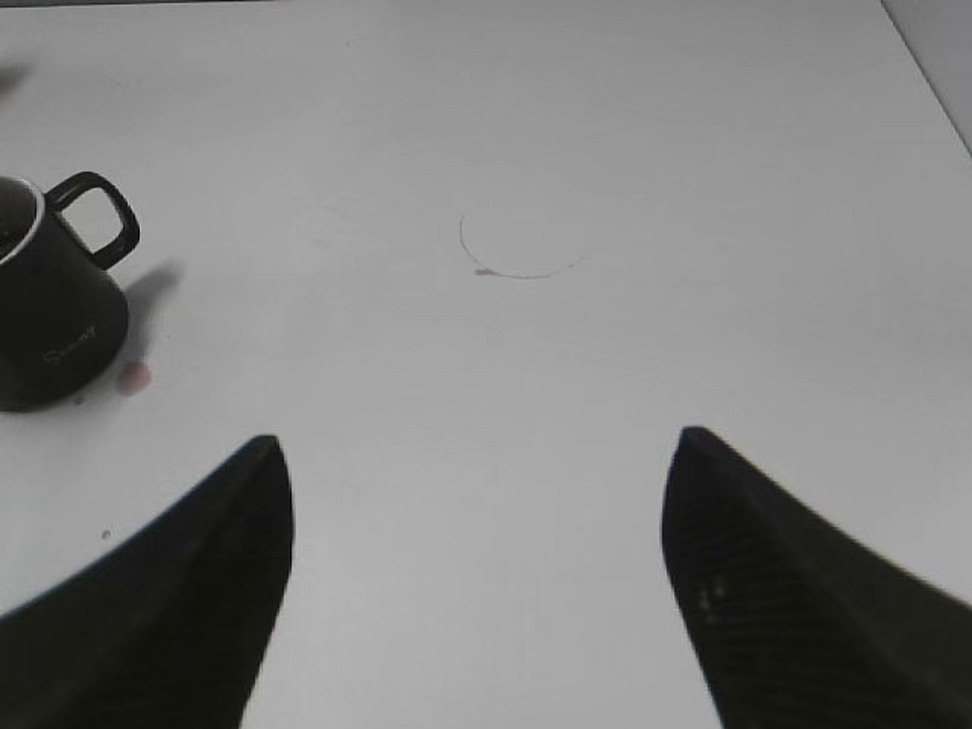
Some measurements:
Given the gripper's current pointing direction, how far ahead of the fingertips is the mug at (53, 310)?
23.0 cm
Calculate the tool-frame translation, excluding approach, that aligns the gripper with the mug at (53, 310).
19.6 cm left / 6.1 cm down
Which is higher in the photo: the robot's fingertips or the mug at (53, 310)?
the mug at (53, 310)
